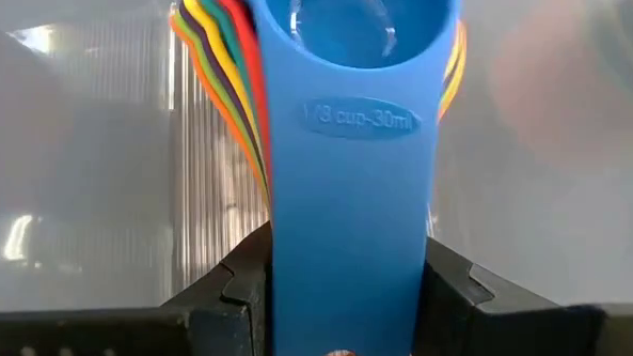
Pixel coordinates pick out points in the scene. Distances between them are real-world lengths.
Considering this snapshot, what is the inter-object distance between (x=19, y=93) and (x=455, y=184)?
0.769 ft

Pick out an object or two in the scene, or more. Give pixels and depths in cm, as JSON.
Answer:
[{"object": "blue measuring cup", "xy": [361, 32], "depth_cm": 8.3}]

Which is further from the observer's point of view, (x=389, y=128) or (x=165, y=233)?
(x=165, y=233)

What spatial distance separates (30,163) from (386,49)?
186 mm

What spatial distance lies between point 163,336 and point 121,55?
198 mm

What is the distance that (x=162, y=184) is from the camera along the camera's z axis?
0.567 feet

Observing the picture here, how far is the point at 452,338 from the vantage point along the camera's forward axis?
0.236ft

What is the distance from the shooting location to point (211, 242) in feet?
0.547

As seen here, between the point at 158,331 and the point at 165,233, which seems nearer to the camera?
the point at 158,331

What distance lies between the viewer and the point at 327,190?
7.4 centimetres

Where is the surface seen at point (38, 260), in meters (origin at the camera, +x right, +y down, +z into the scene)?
(-0.132, 0.039, 0.162)

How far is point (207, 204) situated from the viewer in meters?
0.171

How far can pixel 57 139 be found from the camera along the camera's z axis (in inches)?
6.93

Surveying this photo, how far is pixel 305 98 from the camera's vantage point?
0.070m

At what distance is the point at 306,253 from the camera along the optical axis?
0.251 ft

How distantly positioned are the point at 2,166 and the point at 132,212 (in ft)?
0.234

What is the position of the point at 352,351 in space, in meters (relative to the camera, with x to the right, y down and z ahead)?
(0.009, 0.042, 0.083)
